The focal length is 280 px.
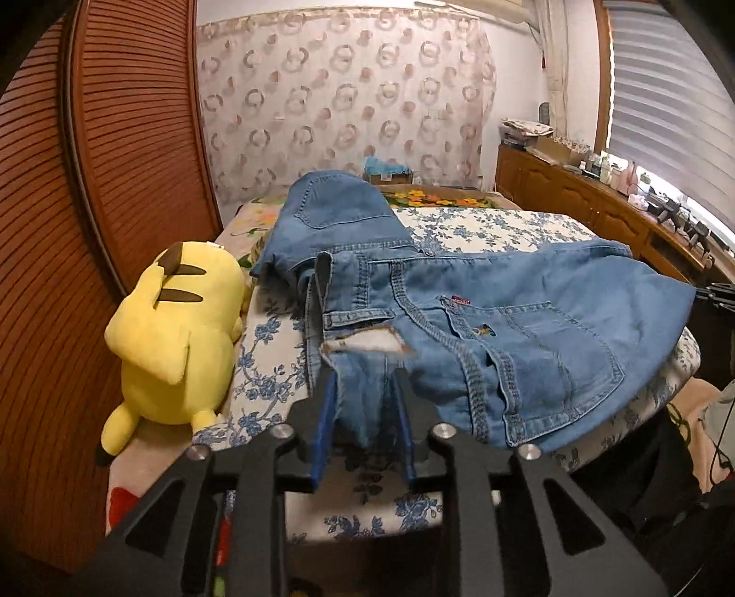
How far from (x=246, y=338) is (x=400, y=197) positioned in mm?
1273

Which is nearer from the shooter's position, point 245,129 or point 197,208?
point 197,208

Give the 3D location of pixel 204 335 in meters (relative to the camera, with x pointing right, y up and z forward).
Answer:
(-0.285, -0.053, 0.442)

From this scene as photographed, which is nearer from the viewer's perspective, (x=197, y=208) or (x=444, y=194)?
(x=197, y=208)

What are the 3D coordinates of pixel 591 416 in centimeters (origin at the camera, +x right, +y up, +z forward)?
(17.9, -8.8, 15.6)

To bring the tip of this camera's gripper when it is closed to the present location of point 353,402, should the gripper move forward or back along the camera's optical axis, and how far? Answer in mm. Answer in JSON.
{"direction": "back", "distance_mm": 19}

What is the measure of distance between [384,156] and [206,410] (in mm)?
2095

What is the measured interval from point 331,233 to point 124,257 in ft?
1.98

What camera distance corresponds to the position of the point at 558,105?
137.9cm

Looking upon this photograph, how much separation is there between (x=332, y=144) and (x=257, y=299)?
1947mm

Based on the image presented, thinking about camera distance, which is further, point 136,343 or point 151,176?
point 151,176

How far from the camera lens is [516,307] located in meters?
0.25

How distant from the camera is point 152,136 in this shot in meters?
0.57

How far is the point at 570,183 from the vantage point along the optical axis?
4.302ft

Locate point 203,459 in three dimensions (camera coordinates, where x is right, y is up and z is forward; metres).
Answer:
(-0.044, -0.042, 0.059)

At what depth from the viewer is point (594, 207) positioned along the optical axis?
3.809 ft

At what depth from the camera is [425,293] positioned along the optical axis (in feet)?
0.85

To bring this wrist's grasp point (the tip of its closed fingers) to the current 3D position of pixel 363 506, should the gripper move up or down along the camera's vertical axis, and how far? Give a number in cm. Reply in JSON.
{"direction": "down", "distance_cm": 9.4}

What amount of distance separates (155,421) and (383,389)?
46.8cm

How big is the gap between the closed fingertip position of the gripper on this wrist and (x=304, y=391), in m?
0.11

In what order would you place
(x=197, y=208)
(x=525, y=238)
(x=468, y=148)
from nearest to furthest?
1. (x=525, y=238)
2. (x=197, y=208)
3. (x=468, y=148)

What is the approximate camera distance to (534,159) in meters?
1.59

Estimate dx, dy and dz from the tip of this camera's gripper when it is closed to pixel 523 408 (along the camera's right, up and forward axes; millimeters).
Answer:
(107, -35, 30)

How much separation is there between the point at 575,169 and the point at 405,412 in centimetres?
208.2

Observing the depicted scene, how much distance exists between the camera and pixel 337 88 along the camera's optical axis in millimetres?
1574

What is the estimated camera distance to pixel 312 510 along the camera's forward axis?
14.5cm

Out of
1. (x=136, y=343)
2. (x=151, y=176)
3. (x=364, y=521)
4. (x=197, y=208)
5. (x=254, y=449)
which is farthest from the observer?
(x=197, y=208)
